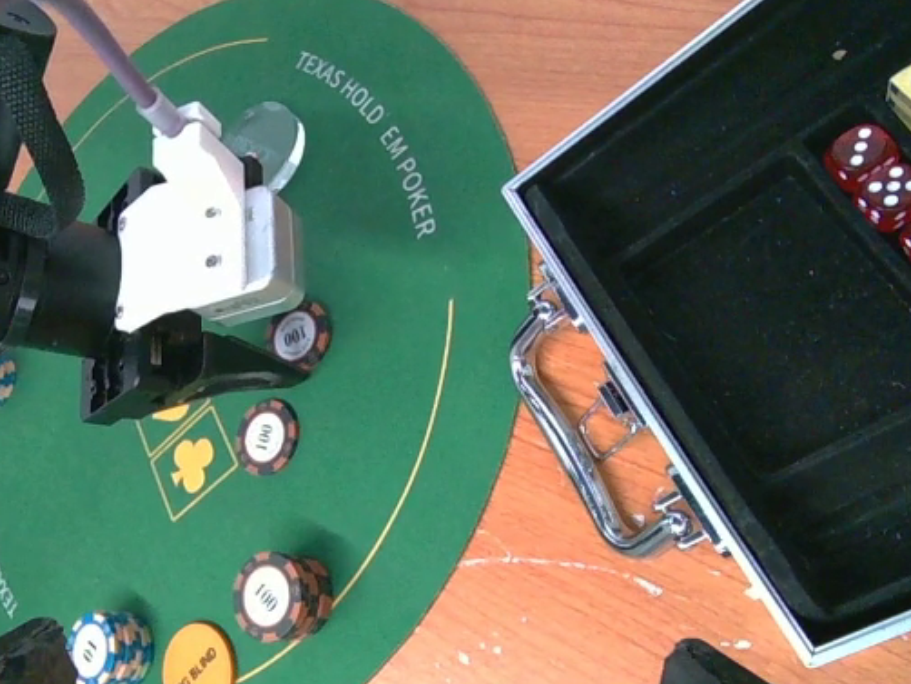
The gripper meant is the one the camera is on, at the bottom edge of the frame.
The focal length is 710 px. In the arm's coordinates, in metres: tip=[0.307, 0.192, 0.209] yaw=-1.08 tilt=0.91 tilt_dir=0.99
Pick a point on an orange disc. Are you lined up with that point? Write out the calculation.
Orange disc: at (198, 661)
Spot straight below the gripper: (661, 634)
Error right in the image ≈ -0.226 m
Error up in the image ≈ -0.014 m
Image right, in the arm's axes = (cos(yaw), sin(yaw)) = (cos(-1.08), sin(-1.08)) = (0.471, -0.882)
Image up, in the arm's axes = (-sin(yaw), cos(yaw)) = (0.882, 0.471)
Move = error right · image right + error up · image up = -0.226 · (0.471, -0.882) + (-0.014) · (0.882, 0.471) = (-0.119, 0.193) m
Goal = tip + move = (0.307, 0.192) + (-0.119, 0.193) = (0.188, 0.385) m
Distance to move = √((-0.119)² + 0.193²) = 0.227 m
Lined up (within 0.02 m)? 0.227 ≥ 0.02, so no
